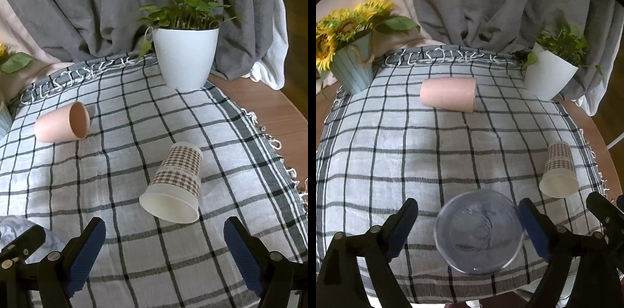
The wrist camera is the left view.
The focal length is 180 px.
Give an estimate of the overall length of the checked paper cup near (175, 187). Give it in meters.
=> 0.103 meters.
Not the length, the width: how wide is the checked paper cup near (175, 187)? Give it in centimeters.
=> 5.9 centimeters.
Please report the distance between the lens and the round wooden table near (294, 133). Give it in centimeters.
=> 31.8 centimeters.
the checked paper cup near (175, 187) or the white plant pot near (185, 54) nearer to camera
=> The checked paper cup.
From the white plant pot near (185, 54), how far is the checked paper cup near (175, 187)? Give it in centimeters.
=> 26.4 centimeters.
